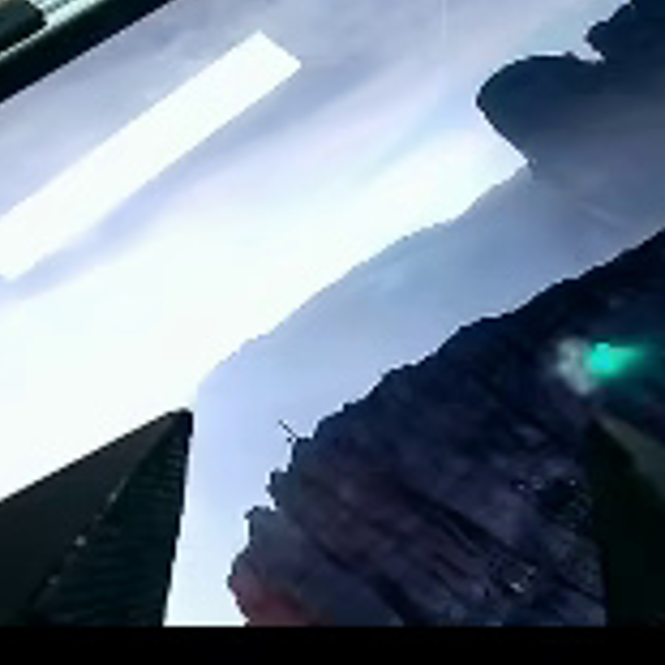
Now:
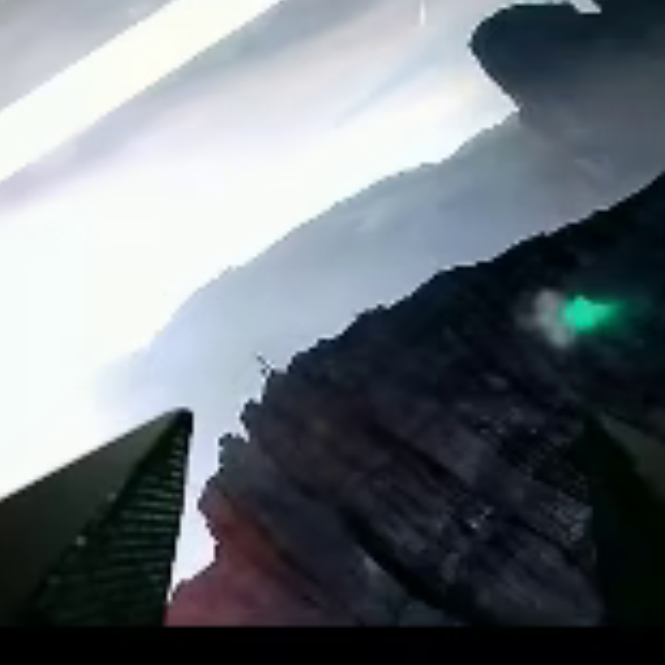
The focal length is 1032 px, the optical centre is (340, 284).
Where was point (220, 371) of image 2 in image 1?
[248, 440]
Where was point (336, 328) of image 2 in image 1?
[361, 390]
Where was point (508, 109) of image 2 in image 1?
[517, 164]
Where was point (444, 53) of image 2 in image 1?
[454, 111]
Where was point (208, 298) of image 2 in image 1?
[232, 368]
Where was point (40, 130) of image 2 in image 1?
[65, 216]
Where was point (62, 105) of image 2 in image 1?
[85, 190]
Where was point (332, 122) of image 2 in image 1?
[346, 188]
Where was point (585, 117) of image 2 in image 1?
[594, 166]
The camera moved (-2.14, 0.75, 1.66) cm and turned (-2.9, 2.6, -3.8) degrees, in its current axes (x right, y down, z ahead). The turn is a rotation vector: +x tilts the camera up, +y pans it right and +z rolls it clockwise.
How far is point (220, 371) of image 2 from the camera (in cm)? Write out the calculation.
Match in image 1: (248, 440)
Lens distortion: small
Corrected for the turn = (248, 440) rotated by (2.9, -2.6, 3.8) degrees = (193, 380)
Parallax in x = 193 - 220 = -27 px
Pixels from centre = 193 - 340 = -147 px
Depth = (focal length * move right - pixels from centre * move ahead) / parallax = (1032 * (-2.14) - (-147) * 1.66) / (-27) = (-2208.48 - (-244.02)) / (-27) = -1964.46 / (-27) = 72.8 cm
